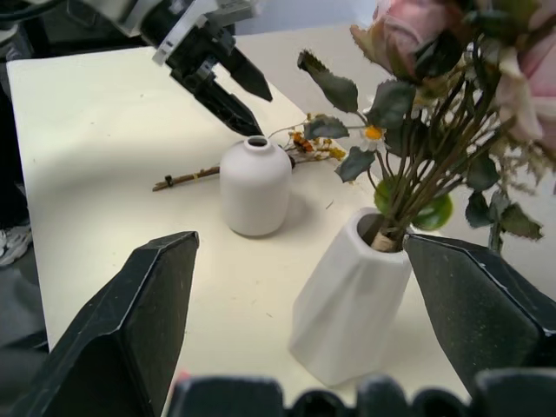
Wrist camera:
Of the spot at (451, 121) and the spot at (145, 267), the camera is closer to the spot at (145, 267).
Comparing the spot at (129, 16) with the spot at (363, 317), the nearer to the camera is the spot at (363, 317).
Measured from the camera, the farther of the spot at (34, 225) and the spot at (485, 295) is the spot at (34, 225).
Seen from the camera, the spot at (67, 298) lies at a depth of 29.6 cm.
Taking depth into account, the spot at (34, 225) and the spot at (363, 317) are 33.2 cm apart.
